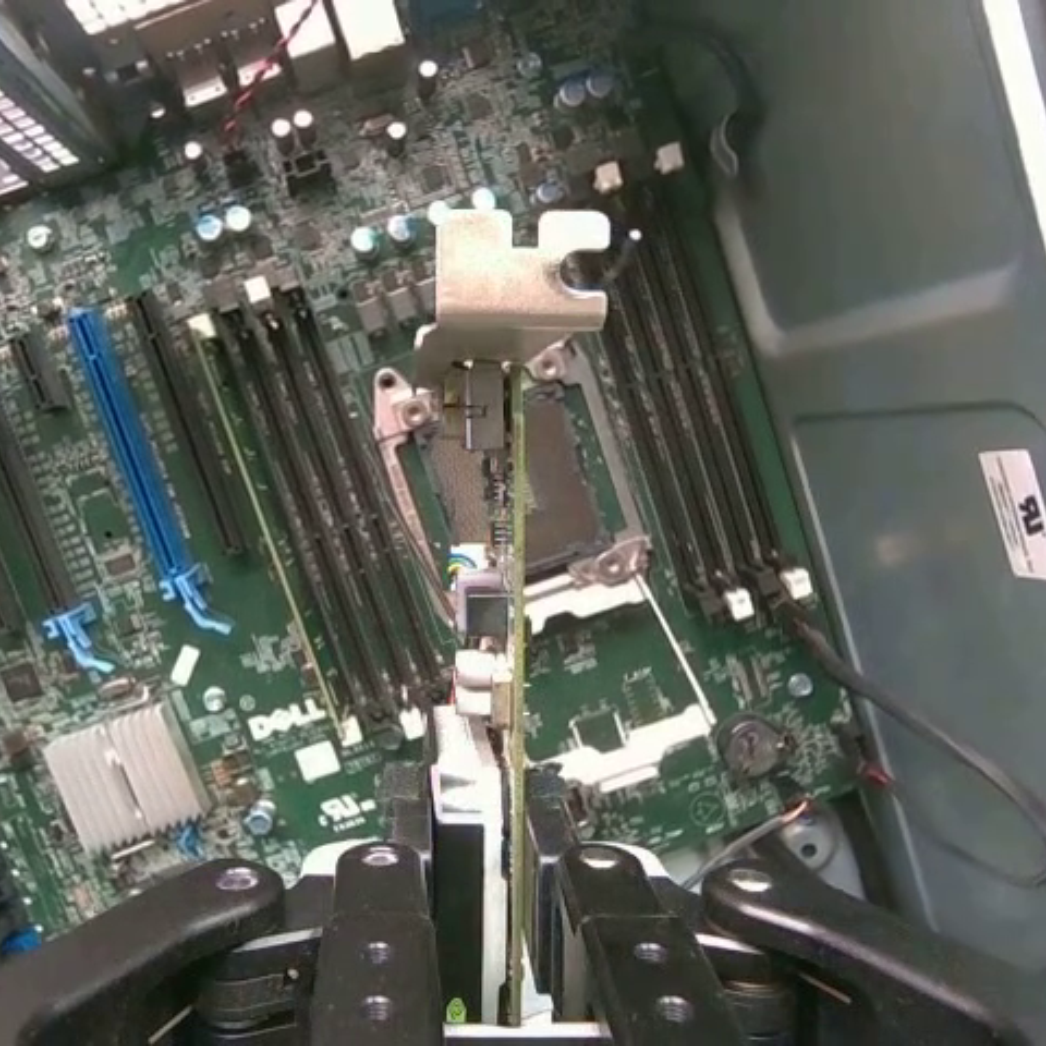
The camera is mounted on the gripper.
Q1. To move the heatsink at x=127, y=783 closer to the middle of the picture, which way would it have to go, left or right? Answer in JSON.
A1. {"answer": "right"}

Q2. Swinging the camera to the left, is the heatsink lost from view earlier or later than the middle of the current shot? Answer in JSON.
A2. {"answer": "later"}

